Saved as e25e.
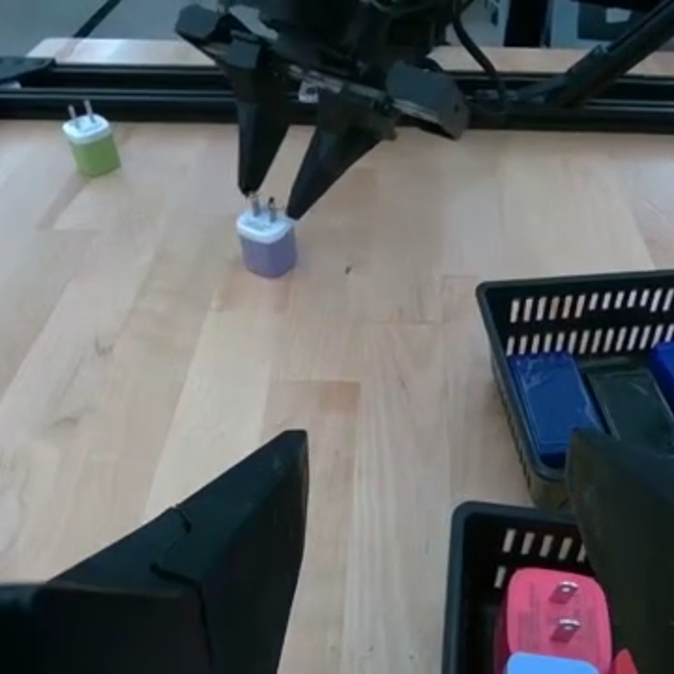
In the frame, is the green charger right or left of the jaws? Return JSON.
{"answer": "left"}
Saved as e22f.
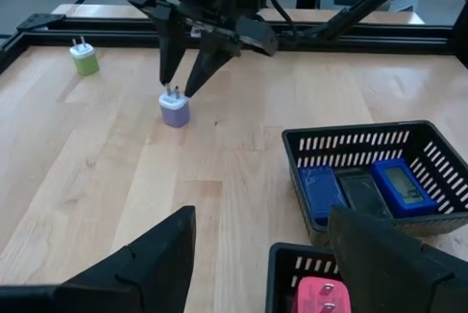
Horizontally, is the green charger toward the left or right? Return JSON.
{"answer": "left"}
